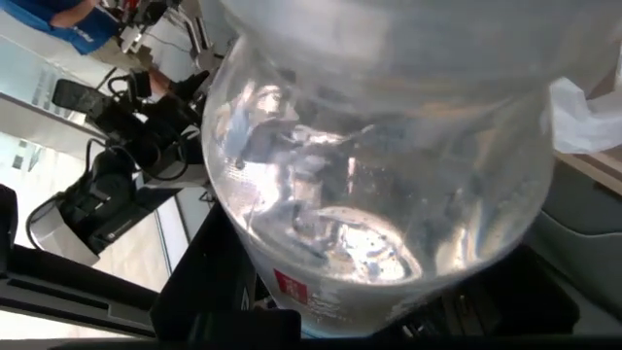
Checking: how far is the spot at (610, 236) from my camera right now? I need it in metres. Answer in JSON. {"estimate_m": 0.909}
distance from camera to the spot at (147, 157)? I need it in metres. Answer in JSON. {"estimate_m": 0.566}
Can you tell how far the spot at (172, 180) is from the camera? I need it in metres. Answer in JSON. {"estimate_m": 0.579}
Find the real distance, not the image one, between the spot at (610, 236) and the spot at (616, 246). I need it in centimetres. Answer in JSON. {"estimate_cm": 2.9}
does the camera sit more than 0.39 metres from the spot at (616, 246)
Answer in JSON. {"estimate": true}
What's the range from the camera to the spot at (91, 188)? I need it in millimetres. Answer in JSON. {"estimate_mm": 573}
